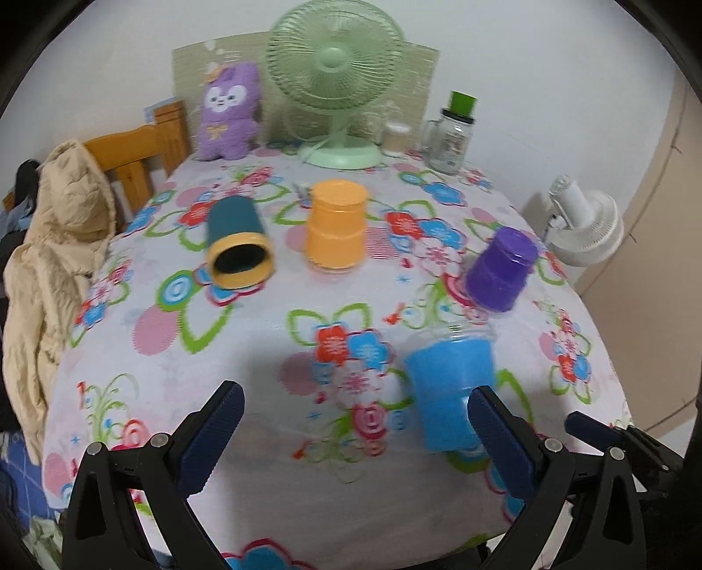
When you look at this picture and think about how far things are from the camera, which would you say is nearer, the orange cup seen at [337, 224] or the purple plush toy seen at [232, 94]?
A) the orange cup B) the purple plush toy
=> A)
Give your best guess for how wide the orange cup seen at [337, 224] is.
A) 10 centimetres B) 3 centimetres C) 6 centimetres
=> C)
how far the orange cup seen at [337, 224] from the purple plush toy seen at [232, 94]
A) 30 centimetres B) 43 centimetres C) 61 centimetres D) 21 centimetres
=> B)
